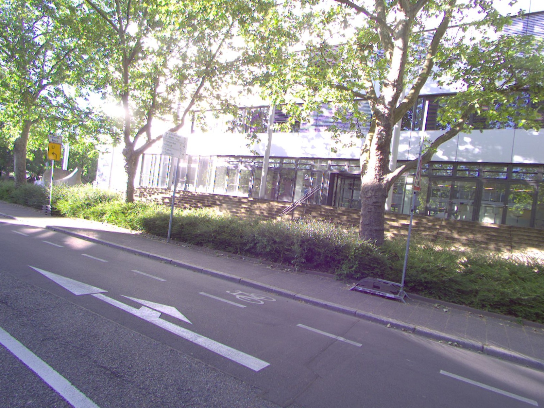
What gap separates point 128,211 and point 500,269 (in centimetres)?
1246

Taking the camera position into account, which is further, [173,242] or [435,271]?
[173,242]

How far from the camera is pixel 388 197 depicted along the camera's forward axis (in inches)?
346

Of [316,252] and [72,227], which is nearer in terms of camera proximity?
[316,252]

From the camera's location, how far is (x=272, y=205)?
62.4 feet

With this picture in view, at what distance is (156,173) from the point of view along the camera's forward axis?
32818mm

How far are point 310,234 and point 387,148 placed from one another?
115 inches

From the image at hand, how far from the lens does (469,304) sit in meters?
6.96

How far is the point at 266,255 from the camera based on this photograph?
954 centimetres

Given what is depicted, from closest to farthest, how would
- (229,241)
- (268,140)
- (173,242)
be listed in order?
(229,241)
(173,242)
(268,140)

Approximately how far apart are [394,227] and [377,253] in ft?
24.2

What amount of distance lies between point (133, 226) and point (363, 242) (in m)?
8.67

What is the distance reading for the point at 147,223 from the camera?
1222 centimetres

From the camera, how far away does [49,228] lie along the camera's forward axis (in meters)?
11.8

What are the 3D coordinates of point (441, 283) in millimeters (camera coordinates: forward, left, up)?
(7249, -3658, -1659)

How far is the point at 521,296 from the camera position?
6622mm

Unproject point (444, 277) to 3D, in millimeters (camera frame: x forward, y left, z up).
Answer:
(7242, -3728, -1540)

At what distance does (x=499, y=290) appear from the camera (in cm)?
671

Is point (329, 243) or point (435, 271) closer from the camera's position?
point (435, 271)

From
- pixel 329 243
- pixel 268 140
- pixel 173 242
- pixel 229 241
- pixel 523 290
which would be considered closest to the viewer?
pixel 523 290

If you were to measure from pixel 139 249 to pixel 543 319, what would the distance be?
379 inches

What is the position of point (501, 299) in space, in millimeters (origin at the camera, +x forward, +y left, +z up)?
(6643, -4537, -1811)

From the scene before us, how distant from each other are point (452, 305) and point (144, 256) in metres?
7.56
